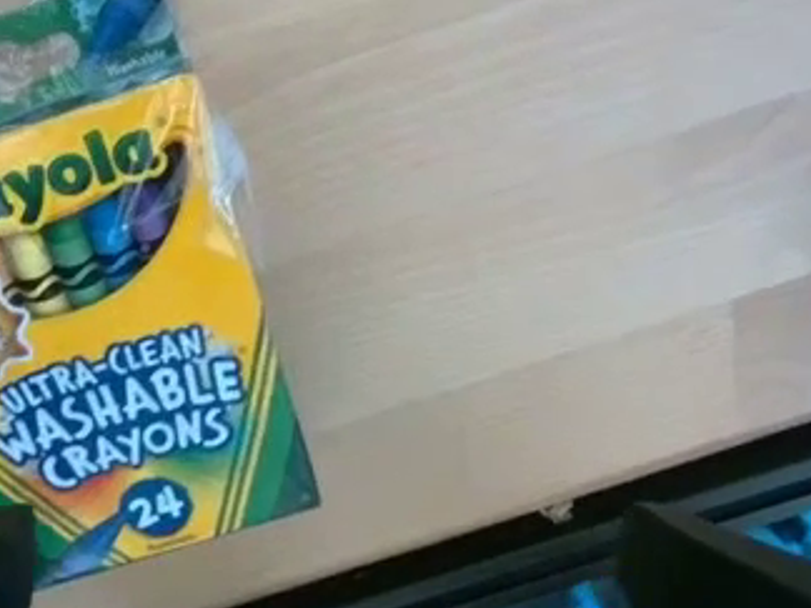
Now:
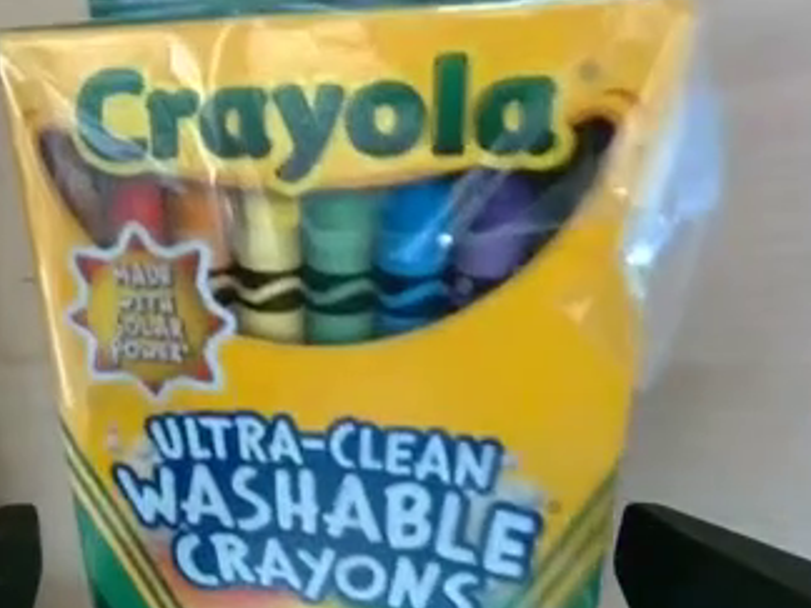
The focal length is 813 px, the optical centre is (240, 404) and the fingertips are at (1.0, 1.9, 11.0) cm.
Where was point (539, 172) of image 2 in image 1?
[157, 178]
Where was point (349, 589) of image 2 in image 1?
[155, 448]
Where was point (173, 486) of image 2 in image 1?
[27, 430]
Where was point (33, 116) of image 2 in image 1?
out of view
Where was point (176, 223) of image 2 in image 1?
out of view
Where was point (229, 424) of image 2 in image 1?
[46, 375]
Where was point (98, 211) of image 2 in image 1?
out of view
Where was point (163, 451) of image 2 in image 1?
[13, 410]
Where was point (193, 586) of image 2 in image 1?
[63, 491]
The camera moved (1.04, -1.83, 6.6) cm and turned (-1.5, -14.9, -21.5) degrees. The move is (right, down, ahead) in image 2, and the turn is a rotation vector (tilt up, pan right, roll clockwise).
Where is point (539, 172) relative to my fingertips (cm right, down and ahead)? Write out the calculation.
In image 1: (157, 178)
Lens distortion: small
With the camera's turn undone = (157, 178) rotated by (1.5, 14.9, 21.5) degrees = (461, 175)
Parallax in x = 461 − 539 = -78 px
Pixels from centre = 461 − 240 = 221 px
Depth = (focal length × move right − pixels from centre × move ahead) ÷ parallax = (813 × 1.04 − 221 × 6.6) ÷ (-78) = (845.52 − 1458.6) ÷ (-78) = -613.08 ÷ (-78) = 7.9 cm
Right of the camera = (x − centre x) × depth ÷ focal length = (539 − 240) × 7.9 ÷ 813 = 2.9 cm
Down from the camera = (y − centre y) × depth ÷ focal length = (172 − 404) × 7.9 ÷ 813 = -2.3 cm
Offset = (right, down, depth) − fingertips = (2.9, -2.3, 7.9) − (1.0, 1.9, 11.0) = (1.9, -4.2, -3.1) cm
If I closed now, would that point be between the fingertips? no
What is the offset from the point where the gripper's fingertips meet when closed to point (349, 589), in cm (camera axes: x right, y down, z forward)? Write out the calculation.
In image 1: (155, 448)
Lens distortion: small
With the camera's turn undone = (155, 448) rotated by (1.5, 14.9, 21.5) degrees = (356, 432)
Parallax in y = 432 − 589 = -157 px
Pixels from centre = 432 − 404 = 28 px
Depth = (focal length × move down − pixels from centre × move ahead) ÷ parallax = (813 × (-1.83) − 28 × 6.6) ÷ (-157) = (-1487.79 − 184.8) ÷ (-157) = -1672.59 ÷ (-157) = 10.7 cm
Right of the camera = (x − centre x) × depth ÷ focal length = (349 − 240) × 10.7 ÷ 813 = 1.4 cm
Down from the camera = (y − centre y) × depth ÷ focal length = (589 − 404) × 10.7 ÷ 813 = 2.4 cm
Offset = (right, down, depth) − fingertips = (1.4, 2.4, 10.7) − (1.0, 1.9, 11.0) = (0.4, 0.5, -0.3) cm
If I closed now, would that point be between the fingertips? yes
